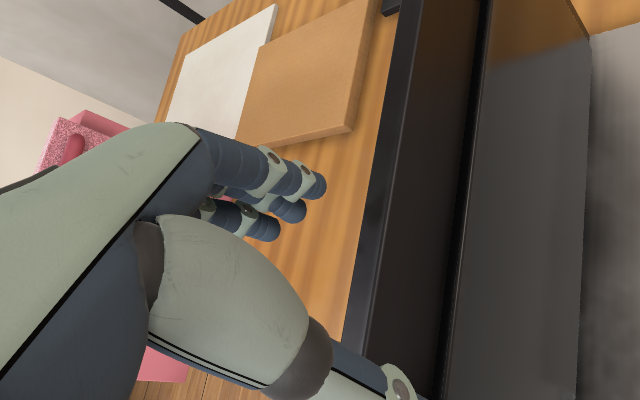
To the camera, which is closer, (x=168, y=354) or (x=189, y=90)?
(x=168, y=354)

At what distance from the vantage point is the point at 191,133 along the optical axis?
0.115m

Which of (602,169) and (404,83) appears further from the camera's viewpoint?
(602,169)

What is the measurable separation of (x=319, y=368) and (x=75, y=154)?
0.610 metres

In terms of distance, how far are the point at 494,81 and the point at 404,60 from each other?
2.66 inches

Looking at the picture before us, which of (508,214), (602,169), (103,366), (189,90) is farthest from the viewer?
(189,90)

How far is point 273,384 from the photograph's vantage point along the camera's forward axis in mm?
91

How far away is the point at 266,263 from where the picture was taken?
0.292ft

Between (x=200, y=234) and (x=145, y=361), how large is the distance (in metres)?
0.689

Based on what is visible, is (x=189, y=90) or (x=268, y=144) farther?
(x=189, y=90)

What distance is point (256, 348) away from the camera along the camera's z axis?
8.3 cm

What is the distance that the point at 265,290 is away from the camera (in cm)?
8.5

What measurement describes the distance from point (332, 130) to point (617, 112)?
352mm

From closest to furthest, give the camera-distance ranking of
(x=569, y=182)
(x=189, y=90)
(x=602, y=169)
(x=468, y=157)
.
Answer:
(x=468, y=157), (x=569, y=182), (x=602, y=169), (x=189, y=90)

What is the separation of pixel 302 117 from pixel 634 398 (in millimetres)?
524

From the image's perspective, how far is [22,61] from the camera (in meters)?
2.454

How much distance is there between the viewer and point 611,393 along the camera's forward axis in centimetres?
32.0

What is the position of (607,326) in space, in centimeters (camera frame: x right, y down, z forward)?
(21.5, 9.5, 33.5)

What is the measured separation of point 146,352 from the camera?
0.682m

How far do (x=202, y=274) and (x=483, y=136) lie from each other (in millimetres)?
198

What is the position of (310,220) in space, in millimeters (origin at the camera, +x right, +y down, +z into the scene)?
(-13, 29, 634)

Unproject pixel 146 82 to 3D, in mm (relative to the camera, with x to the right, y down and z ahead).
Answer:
(-930, -630, 2400)

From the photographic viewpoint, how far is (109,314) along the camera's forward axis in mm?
64
